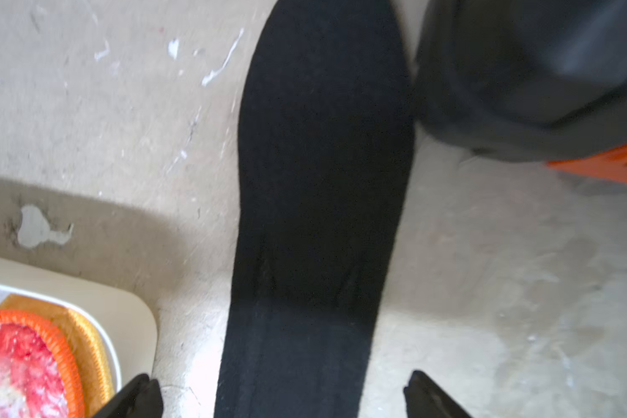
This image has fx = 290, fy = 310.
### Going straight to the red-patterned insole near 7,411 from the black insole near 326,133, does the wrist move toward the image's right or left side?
left

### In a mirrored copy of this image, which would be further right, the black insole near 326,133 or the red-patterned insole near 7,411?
the red-patterned insole

